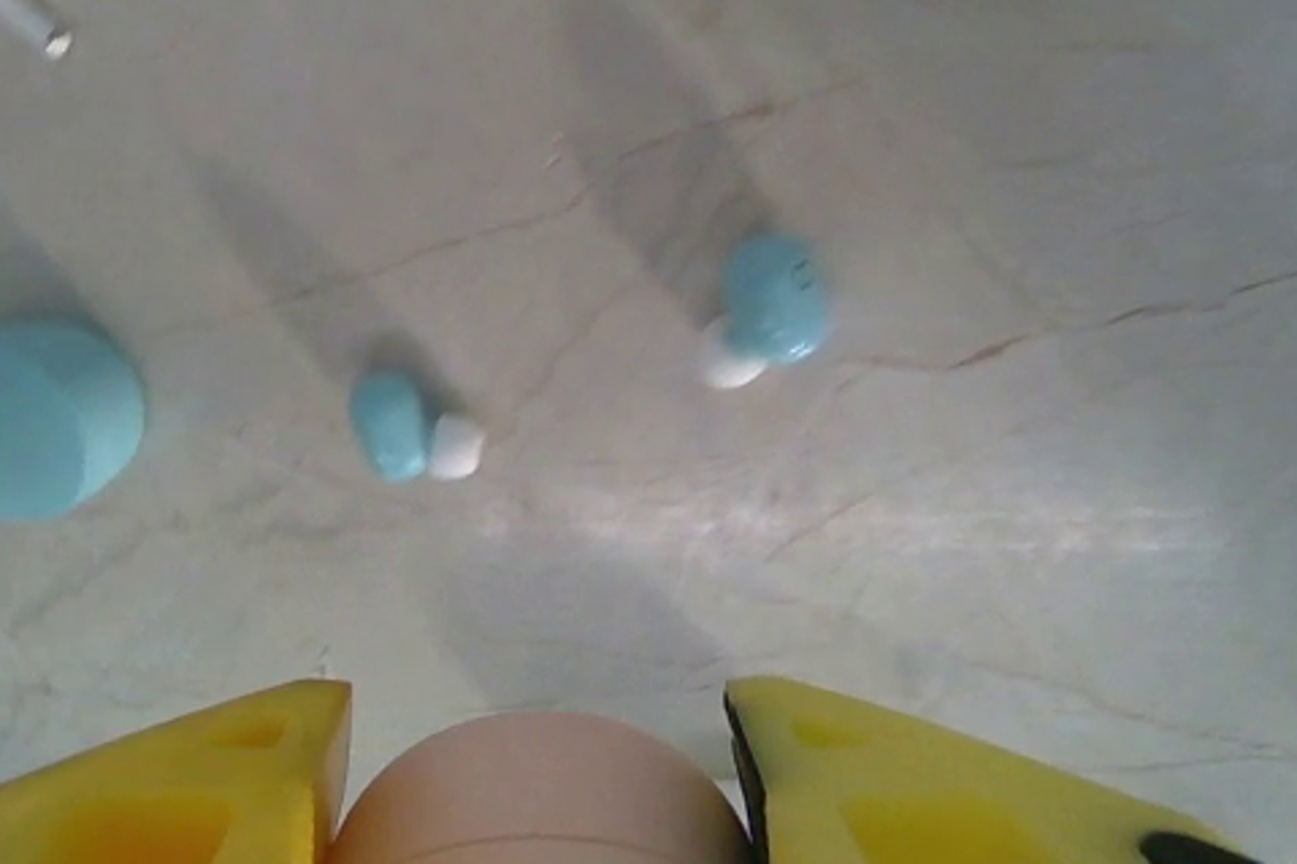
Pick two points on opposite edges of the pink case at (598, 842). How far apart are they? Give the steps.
True span ≈ 3.3 cm
Endpoints: (334, 842), (743, 842)
Apparent span = 743 - 334 = 409 px
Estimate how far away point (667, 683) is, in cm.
21.5
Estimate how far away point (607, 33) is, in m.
0.177
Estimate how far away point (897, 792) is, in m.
0.070
